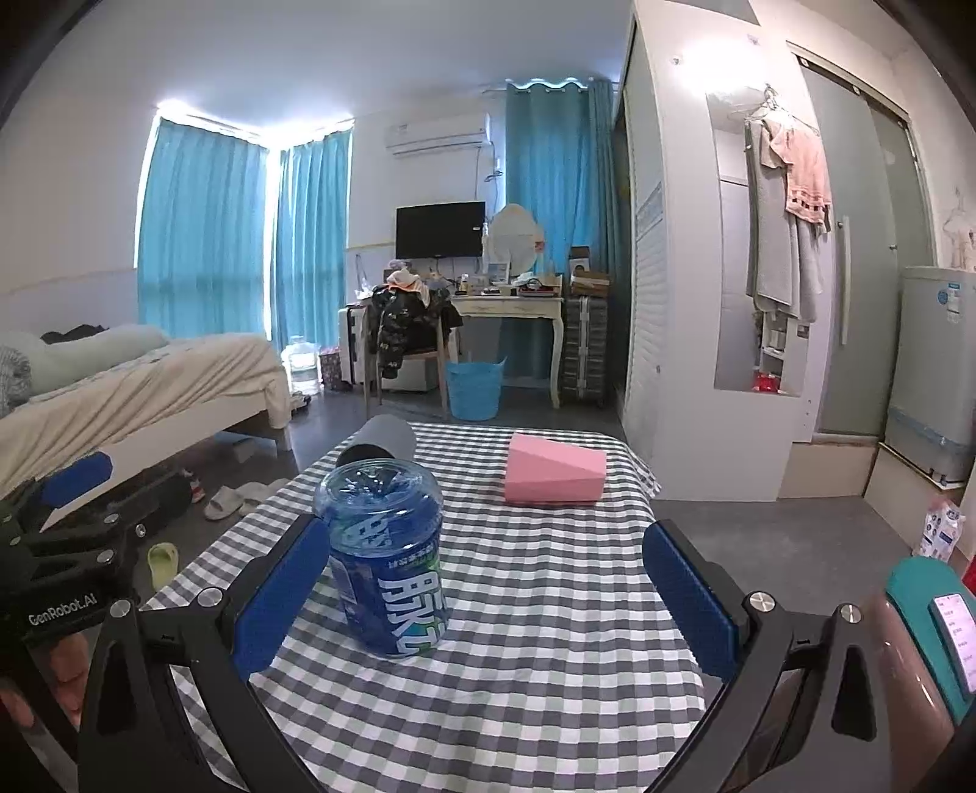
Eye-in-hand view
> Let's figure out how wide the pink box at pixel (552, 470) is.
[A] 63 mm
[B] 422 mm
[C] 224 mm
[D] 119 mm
A
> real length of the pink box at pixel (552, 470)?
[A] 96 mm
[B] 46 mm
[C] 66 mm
A
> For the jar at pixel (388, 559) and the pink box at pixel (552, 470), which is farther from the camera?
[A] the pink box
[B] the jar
A
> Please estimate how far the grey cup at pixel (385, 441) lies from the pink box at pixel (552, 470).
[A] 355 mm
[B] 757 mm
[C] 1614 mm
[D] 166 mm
D
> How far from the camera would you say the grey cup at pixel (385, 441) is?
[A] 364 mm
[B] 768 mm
A
